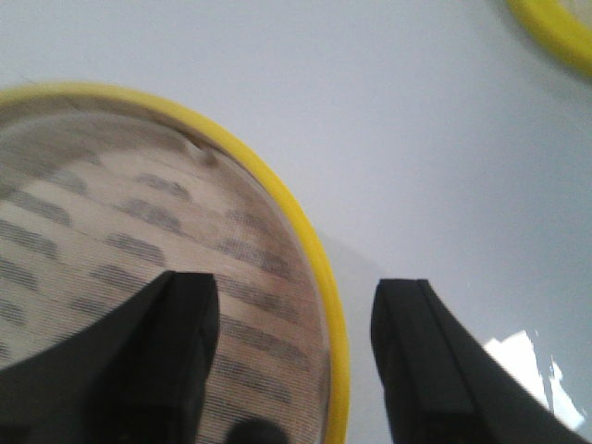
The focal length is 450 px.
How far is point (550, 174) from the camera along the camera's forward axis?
0.299 metres

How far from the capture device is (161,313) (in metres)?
0.097

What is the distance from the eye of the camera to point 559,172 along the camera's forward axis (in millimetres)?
299

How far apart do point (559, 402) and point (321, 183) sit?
19.1 cm

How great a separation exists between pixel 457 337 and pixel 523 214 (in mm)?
234

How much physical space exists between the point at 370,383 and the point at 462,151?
0.526ft

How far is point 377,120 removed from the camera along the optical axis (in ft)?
1.029

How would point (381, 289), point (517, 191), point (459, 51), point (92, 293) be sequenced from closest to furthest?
point (381, 289), point (92, 293), point (517, 191), point (459, 51)

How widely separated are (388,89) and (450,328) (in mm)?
252

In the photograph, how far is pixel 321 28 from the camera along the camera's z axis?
0.334 metres

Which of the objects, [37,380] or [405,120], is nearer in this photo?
[37,380]

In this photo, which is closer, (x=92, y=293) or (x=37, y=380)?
(x=37, y=380)

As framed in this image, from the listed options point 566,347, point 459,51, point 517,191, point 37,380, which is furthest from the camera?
point 459,51

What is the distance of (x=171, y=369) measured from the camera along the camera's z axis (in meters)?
0.079

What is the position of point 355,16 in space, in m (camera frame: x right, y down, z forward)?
(0.043, -0.136, 0.335)

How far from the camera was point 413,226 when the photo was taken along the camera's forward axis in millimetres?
294

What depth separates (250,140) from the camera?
31.2 cm

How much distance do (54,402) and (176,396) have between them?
0.018 meters

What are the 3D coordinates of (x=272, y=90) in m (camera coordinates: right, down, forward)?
(-0.017, -0.079, 0.323)

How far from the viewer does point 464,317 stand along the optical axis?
0.279 m

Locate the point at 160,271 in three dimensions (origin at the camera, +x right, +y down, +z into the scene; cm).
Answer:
(-6.7, 3.4, 22.4)
